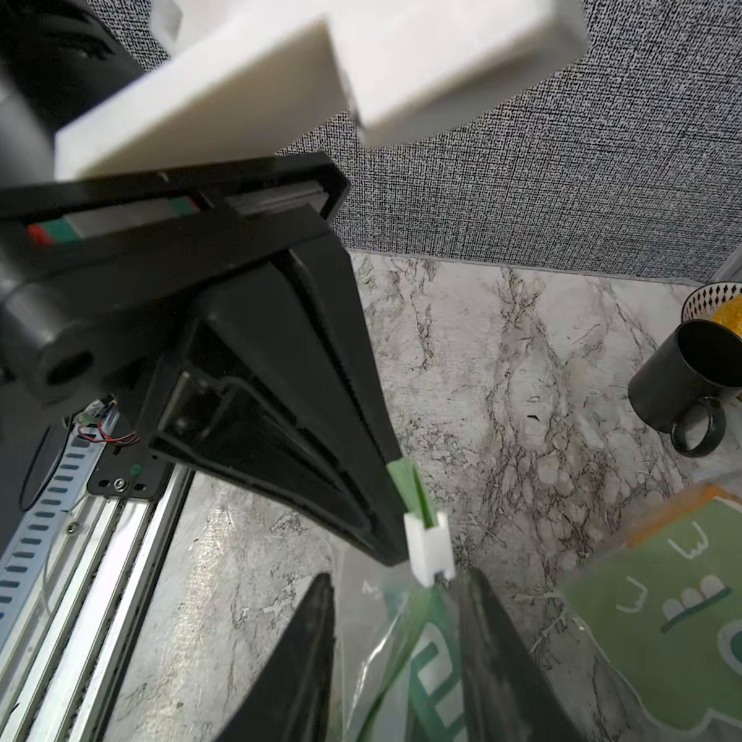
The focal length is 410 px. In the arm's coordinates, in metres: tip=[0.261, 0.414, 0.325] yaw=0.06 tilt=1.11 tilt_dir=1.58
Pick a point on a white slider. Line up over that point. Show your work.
White slider: pixel (428, 540)
Spot straight below the gripper: (367, 667)
Offset right in the image ~ 0.006 m
Offset up in the image ~ 0.010 m
Image right, in the arm's axes = (cos(yaw), sin(yaw)) = (cos(0.06), sin(0.06)) = (0.998, 0.060)
Image up, in the arm's axes = (-sin(yaw), cos(yaw)) = (-0.060, 0.998)
Move = offset right * image right + offset up * image up = 0.006 * (0.998, 0.060) + 0.010 * (-0.060, 0.998) = (0.005, 0.010) m
Goal = tip + move = (0.261, 0.414) + (0.005, 0.010) = (0.266, 0.424) m
Distance to move = sqrt(0.005**2 + 0.010**2) = 0.011 m
Already lined up (within 0.02 m)? 0.011 < 0.02, so yes
